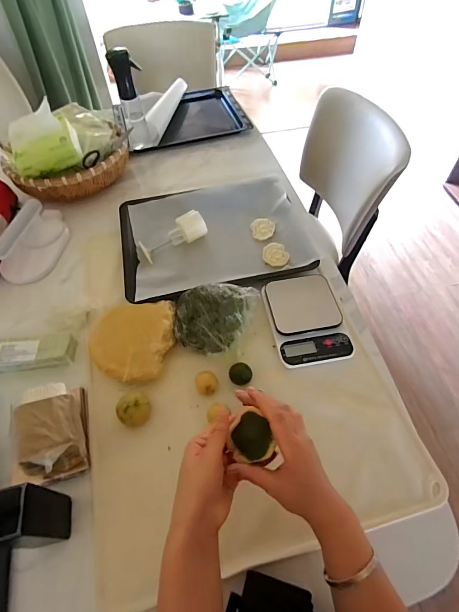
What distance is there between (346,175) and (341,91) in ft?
0.75

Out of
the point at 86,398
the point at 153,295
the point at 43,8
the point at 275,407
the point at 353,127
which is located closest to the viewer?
the point at 275,407

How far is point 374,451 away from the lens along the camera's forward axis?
0.52 meters

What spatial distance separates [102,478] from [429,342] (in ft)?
4.51

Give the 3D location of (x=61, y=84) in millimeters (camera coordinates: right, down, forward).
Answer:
(-764, -1007, 1581)

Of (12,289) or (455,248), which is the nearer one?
(12,289)

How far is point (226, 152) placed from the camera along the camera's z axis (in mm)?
997

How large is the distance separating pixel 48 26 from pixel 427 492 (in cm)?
199.8

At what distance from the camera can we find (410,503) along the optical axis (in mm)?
484

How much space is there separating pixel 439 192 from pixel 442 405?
49.46 inches

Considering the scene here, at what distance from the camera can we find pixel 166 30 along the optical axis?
1.42 m

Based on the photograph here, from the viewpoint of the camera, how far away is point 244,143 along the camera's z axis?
3.318 ft

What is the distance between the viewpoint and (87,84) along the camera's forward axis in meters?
1.65

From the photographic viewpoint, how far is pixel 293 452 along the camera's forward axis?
37.7 centimetres

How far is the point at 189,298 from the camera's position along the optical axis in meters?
0.62

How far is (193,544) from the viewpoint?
1.129ft

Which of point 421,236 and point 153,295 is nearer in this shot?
point 153,295

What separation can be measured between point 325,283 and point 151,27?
4.661ft

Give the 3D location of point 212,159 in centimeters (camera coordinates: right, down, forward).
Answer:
(-4.9, -41.3, 98.4)

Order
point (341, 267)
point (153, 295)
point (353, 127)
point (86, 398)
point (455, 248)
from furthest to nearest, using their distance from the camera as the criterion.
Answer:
point (455, 248)
point (341, 267)
point (353, 127)
point (153, 295)
point (86, 398)

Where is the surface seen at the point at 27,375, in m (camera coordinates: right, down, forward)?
(-0.348, 0.120, 0.600)

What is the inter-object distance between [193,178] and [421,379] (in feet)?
3.67

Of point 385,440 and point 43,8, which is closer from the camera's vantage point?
point 385,440
